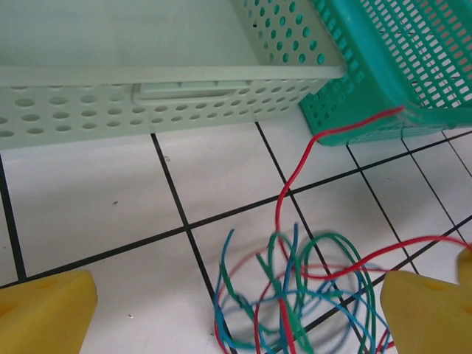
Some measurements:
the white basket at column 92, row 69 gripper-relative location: 0.07 m left, then 0.06 m up, then 0.08 m forward
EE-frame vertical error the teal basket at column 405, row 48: 0.06 m up
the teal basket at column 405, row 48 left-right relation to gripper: right
